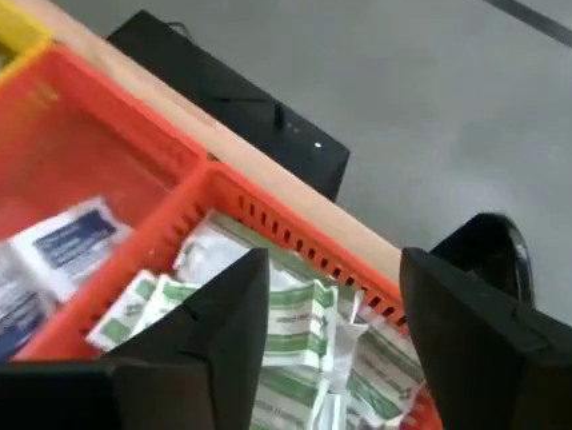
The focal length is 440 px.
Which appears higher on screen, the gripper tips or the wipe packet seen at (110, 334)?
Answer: the gripper tips
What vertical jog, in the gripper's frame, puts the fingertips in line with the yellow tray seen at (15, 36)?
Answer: up 0.051 m
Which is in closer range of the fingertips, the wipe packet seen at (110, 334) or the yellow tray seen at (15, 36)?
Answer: wipe packet
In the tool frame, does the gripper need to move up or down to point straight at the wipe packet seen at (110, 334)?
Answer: down
